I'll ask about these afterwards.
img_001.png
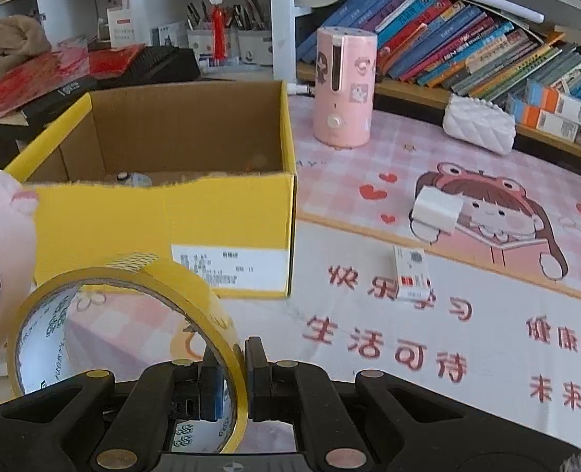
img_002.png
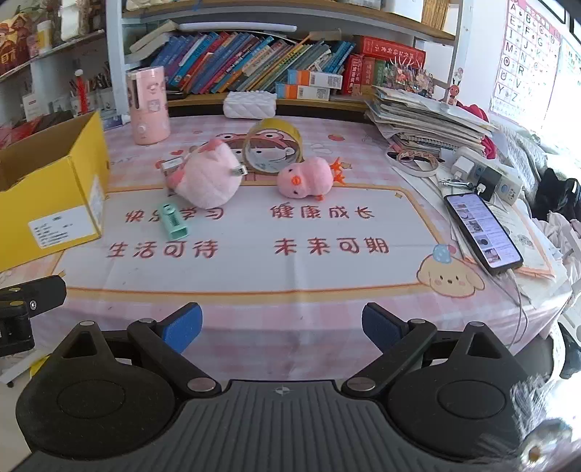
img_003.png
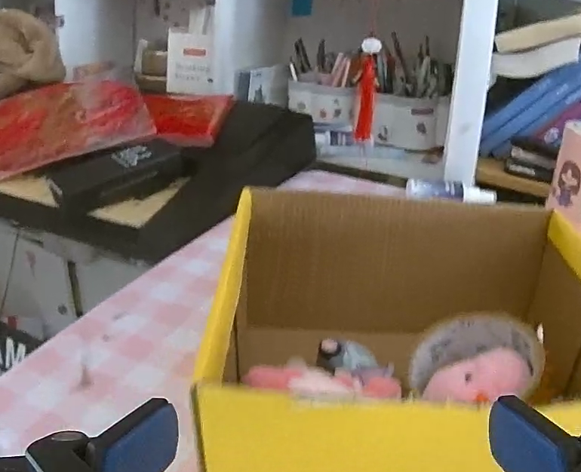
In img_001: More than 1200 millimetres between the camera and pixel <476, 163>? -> no
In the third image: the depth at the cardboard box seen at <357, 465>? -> It's 225 millimetres away.
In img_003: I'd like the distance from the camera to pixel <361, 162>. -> 853 millimetres from the camera.
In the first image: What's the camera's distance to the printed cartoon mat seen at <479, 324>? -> Looks like 308 millimetres.
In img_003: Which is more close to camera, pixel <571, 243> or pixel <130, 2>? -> Pixel <571, 243>, it seems.
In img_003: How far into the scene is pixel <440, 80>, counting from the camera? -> Maybe 898 millimetres.
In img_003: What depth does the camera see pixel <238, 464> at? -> The depth is 227 millimetres.
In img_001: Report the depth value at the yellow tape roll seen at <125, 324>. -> 291 millimetres, roughly.
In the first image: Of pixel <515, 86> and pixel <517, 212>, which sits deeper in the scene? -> Pixel <515, 86> is further away.
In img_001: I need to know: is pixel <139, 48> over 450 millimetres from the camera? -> yes
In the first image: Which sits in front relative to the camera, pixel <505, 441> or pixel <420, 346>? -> Going with pixel <505, 441>.
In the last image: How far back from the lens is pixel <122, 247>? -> Somewhere near 613 millimetres.
